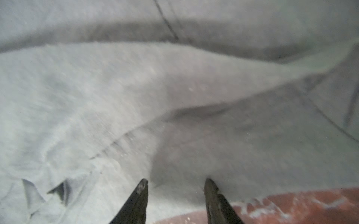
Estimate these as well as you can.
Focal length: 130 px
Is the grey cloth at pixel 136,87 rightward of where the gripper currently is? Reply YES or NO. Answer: NO.
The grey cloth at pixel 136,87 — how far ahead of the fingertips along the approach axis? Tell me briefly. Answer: Estimated 0.023 m.
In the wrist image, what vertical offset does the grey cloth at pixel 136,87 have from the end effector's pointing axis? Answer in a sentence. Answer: Offset is 0.063 m up.
